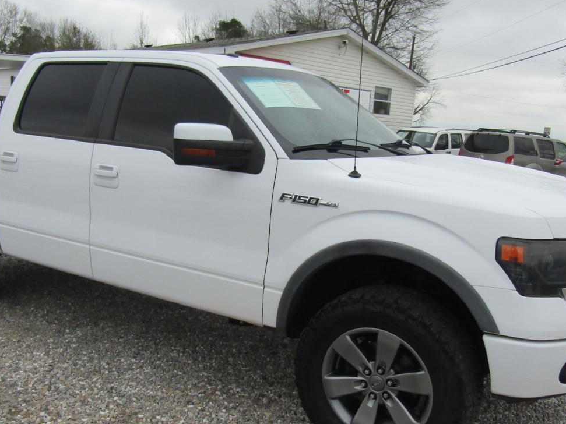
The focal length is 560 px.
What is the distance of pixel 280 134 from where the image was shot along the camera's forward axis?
2.88 m

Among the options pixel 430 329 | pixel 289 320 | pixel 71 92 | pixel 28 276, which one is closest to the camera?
pixel 430 329

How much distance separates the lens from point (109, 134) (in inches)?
133

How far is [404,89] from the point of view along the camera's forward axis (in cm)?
2212

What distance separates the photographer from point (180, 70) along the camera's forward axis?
3283 millimetres

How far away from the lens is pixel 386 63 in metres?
21.1

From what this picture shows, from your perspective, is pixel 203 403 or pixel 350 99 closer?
pixel 203 403

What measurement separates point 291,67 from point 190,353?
2032mm

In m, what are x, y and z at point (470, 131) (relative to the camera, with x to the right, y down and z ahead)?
(5.20, -2.21, 16.04)

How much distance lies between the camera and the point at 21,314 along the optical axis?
14.2ft

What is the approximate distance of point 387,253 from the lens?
2449mm

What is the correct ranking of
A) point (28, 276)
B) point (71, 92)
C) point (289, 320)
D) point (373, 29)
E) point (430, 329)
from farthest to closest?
1. point (373, 29)
2. point (28, 276)
3. point (71, 92)
4. point (289, 320)
5. point (430, 329)

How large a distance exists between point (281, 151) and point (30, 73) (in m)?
2.20

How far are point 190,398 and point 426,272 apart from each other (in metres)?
1.54

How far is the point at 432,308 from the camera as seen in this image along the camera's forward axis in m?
2.43

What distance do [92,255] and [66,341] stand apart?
2.93ft

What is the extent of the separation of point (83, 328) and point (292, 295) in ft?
7.07

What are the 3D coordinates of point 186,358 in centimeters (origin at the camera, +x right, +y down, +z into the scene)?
(-64, 98, 370)

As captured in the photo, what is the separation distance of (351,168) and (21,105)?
8.05ft

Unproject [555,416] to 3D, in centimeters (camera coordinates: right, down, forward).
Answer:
(159, 119, 328)

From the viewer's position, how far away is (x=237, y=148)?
107 inches

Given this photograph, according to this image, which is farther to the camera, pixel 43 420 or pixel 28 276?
pixel 28 276
